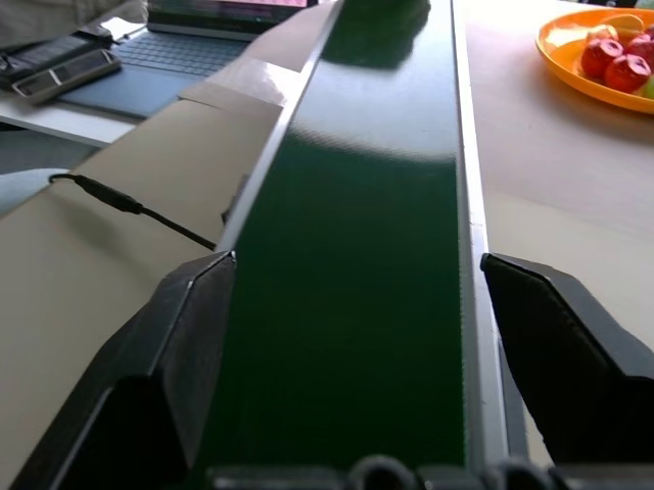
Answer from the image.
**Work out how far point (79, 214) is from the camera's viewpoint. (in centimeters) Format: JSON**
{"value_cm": 23.5}

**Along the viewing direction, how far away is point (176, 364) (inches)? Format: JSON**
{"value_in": 2.5}

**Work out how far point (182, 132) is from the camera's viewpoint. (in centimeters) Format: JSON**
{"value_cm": 28.8}

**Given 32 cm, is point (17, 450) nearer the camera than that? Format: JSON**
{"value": true}

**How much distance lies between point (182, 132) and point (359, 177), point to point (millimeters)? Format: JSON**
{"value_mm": 185}

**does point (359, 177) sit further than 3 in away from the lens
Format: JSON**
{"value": true}

